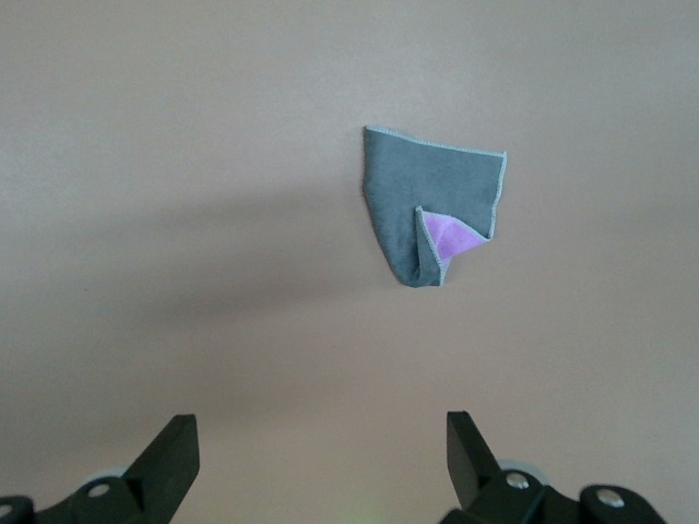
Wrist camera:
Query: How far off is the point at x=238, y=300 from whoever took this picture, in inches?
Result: 21.7 in
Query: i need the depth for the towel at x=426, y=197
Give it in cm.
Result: 52.7 cm
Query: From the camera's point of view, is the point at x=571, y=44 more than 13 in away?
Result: yes
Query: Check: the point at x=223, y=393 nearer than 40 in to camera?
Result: yes
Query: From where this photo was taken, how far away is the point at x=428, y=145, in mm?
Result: 521 mm
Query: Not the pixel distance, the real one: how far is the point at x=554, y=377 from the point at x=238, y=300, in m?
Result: 0.468 m
